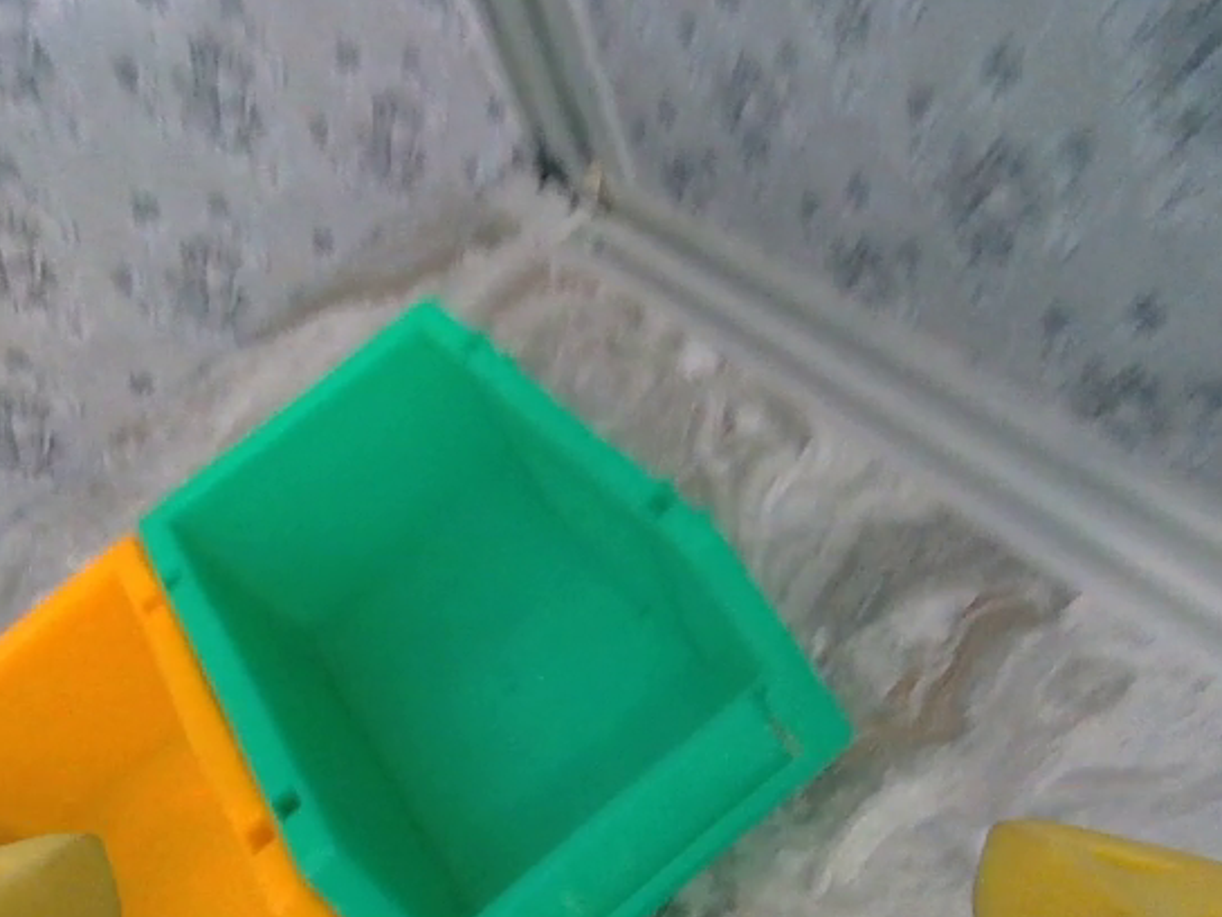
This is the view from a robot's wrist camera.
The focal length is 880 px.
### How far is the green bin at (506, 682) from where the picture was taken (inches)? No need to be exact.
11

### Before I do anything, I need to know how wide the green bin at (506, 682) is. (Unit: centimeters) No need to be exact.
12

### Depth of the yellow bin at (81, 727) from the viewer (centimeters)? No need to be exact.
30

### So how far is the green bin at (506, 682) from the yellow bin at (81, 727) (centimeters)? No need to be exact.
15

